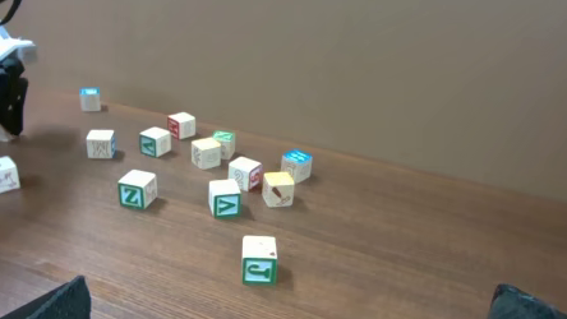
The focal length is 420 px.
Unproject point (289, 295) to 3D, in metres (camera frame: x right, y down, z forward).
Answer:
(0.005, 0.117, 0.358)

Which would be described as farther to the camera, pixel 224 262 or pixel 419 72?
pixel 419 72

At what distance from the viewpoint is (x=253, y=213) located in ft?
1.53

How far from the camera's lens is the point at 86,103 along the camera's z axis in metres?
0.69

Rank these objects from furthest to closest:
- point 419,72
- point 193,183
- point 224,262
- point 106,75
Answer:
point 106,75
point 419,72
point 193,183
point 224,262

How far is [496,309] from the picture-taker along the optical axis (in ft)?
0.30

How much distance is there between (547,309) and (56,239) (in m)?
0.42

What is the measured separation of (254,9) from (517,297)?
1.894ft

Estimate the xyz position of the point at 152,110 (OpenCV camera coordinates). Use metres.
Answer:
(-0.228, -0.086, 0.724)

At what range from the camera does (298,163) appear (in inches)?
20.86

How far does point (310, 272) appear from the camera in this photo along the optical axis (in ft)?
1.27

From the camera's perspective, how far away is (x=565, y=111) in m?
0.52

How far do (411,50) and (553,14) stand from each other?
0.17 meters

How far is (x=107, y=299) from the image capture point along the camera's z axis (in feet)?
1.10

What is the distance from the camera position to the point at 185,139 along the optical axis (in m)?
0.63

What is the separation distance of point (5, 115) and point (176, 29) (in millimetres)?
269

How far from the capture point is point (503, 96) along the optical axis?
537mm

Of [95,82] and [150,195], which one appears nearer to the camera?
[150,195]

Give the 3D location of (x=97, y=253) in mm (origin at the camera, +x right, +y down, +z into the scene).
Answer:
(-171, 86, 383)

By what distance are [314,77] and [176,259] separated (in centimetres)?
34.2

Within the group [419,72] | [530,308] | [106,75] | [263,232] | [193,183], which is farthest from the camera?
[106,75]

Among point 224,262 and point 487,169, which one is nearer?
point 224,262

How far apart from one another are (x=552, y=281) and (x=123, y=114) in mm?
638
